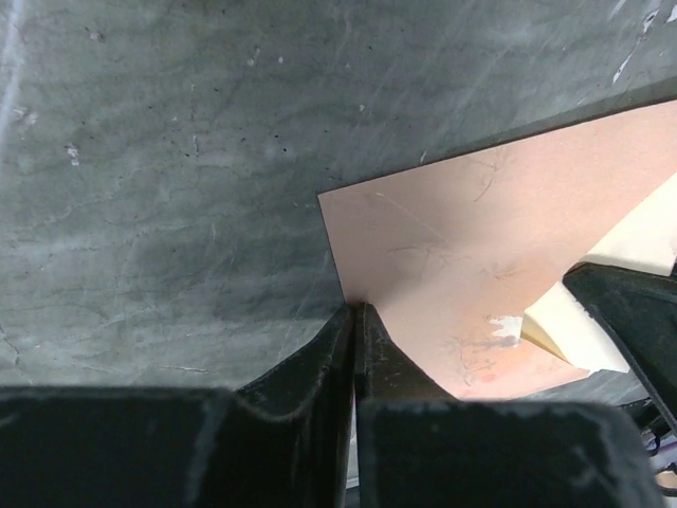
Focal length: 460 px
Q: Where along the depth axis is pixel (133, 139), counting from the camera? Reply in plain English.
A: The depth is 0.092 metres.
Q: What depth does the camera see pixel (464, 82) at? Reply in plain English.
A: Close to 0.103 metres.
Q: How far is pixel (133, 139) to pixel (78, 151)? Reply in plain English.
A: Looks like 0.010 metres.
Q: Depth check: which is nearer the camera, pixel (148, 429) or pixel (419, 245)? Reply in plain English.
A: That would be pixel (148, 429).
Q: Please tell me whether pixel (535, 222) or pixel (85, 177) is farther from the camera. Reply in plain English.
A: I'd go with pixel (535, 222).
